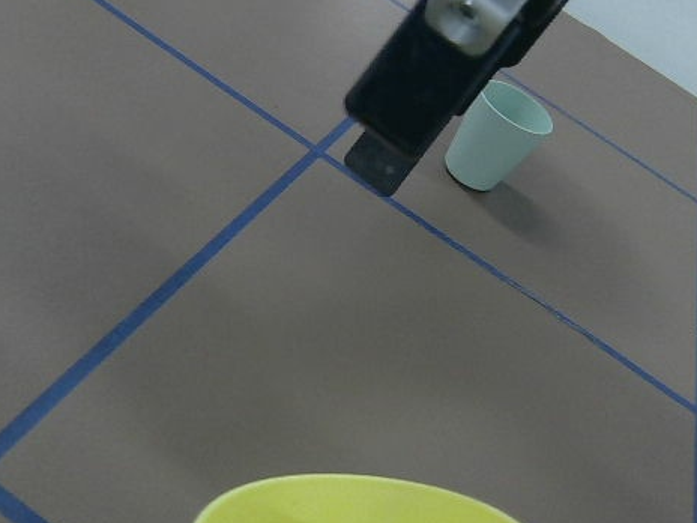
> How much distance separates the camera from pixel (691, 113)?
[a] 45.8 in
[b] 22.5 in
a
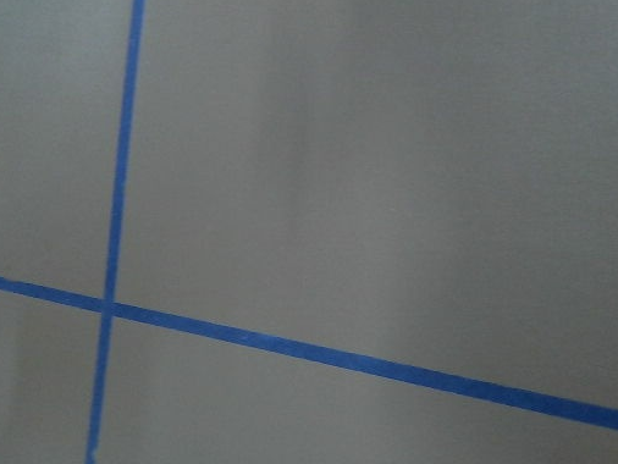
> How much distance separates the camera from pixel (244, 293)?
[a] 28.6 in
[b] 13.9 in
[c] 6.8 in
b
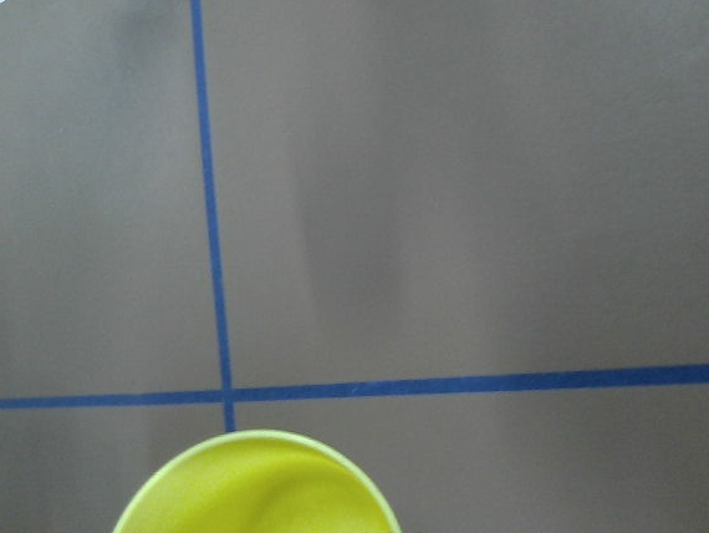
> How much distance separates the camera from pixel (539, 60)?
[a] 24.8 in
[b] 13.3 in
b
